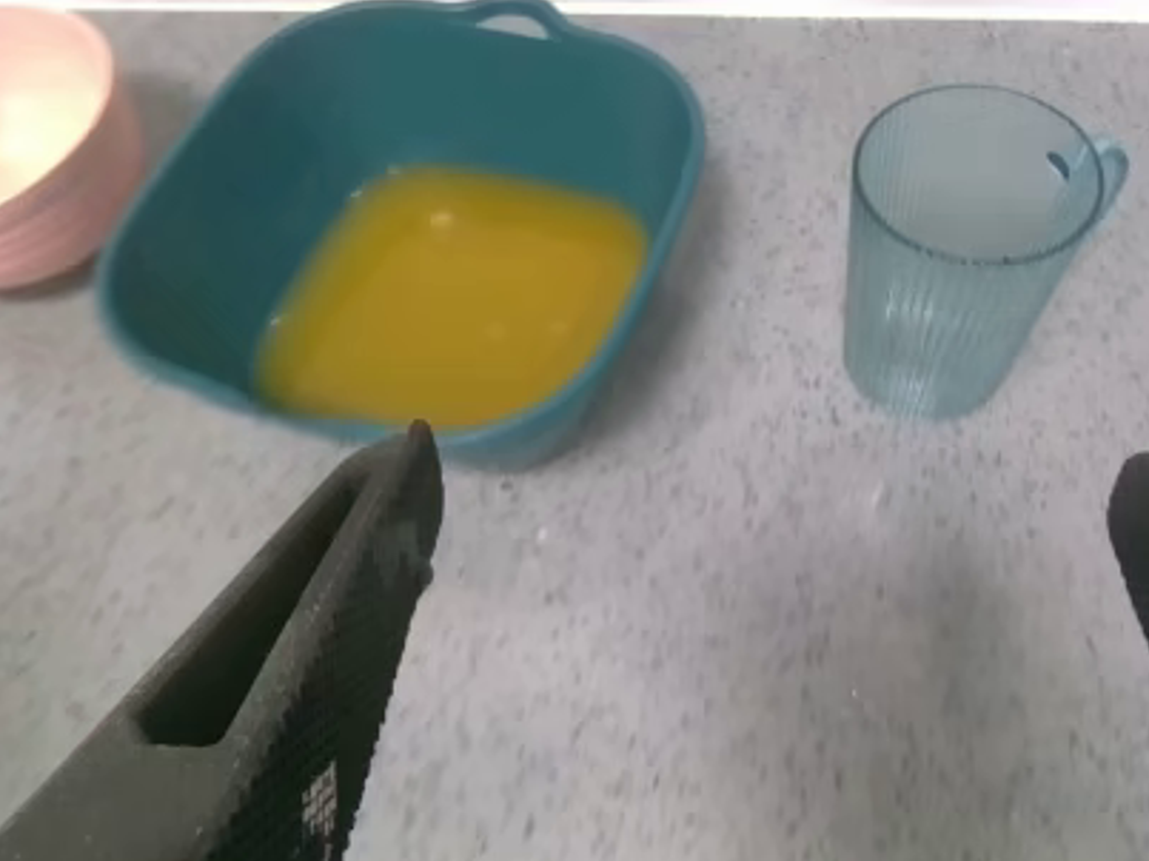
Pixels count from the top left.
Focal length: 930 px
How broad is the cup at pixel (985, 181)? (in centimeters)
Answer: approximately 8.3 cm
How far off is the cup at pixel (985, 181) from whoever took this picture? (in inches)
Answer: approximately 14.1 in
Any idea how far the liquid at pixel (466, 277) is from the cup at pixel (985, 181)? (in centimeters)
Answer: approximately 23.8 cm
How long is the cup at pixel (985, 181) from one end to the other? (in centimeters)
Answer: approximately 12.3 cm
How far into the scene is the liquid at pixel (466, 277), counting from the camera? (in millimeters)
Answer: approximately 442 mm
